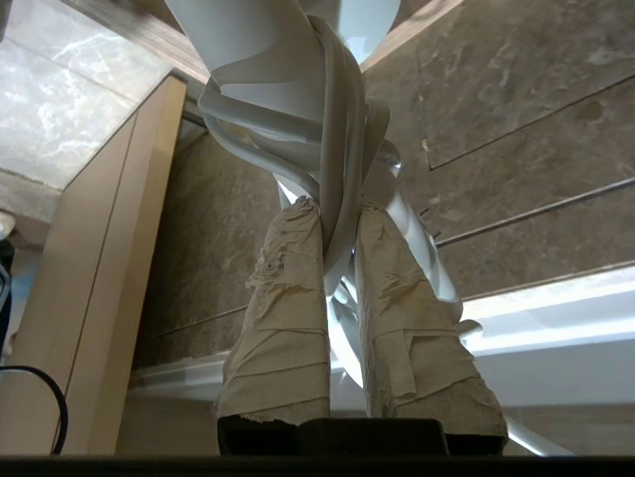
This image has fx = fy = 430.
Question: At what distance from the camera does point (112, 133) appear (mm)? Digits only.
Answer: 1063

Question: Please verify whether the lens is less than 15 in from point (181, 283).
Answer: no

